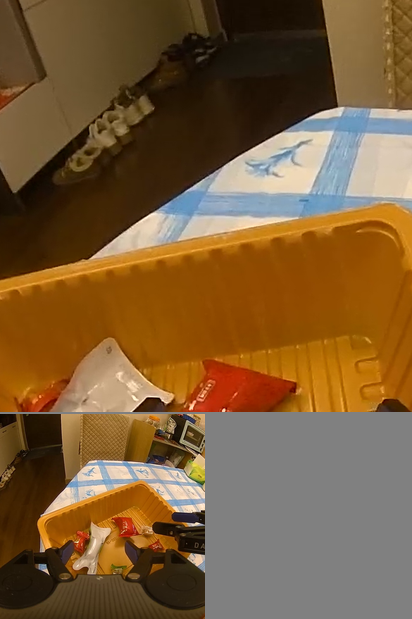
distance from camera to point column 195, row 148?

211.0 cm or so.

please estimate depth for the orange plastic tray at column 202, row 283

Depth: 27.0 cm.

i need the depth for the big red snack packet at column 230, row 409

Its depth is about 22.1 cm.

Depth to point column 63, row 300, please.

Roughly 28.3 cm from the viewpoint.

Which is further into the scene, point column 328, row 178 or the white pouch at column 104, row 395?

I think point column 328, row 178.

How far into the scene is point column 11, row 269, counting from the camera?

178.3 cm.

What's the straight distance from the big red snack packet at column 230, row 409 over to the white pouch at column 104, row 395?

Straight line: 7.4 cm.

